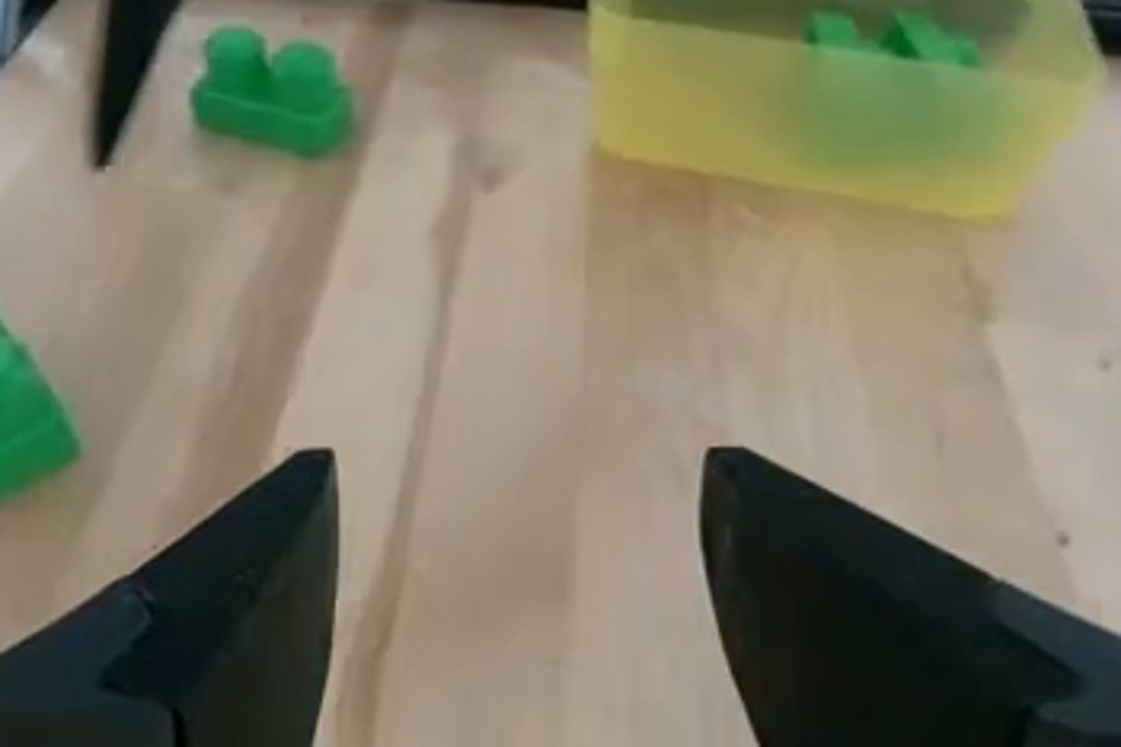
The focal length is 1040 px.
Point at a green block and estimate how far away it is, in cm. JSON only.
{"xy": [266, 97], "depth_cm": 43.0}
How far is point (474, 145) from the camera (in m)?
0.436
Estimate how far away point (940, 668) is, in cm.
6.4
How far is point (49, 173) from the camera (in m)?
0.425
